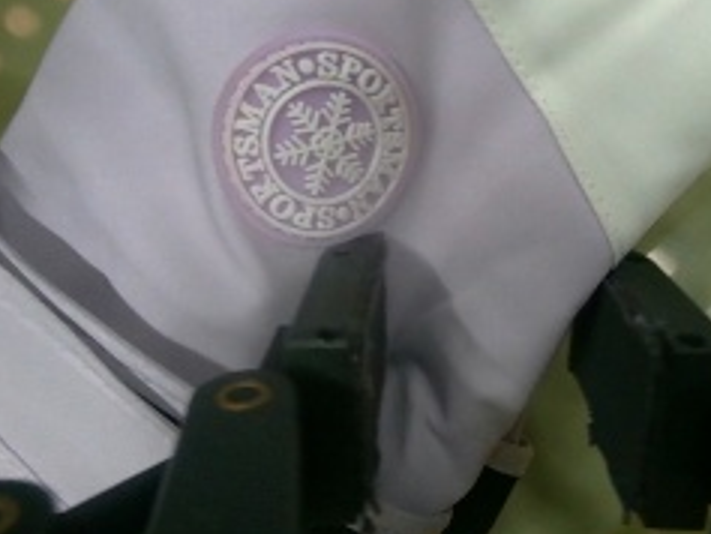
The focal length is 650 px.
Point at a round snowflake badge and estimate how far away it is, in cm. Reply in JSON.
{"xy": [313, 106], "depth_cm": 8.5}
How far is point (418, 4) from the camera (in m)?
0.08
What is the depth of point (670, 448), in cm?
7.3
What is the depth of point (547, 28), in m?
0.09
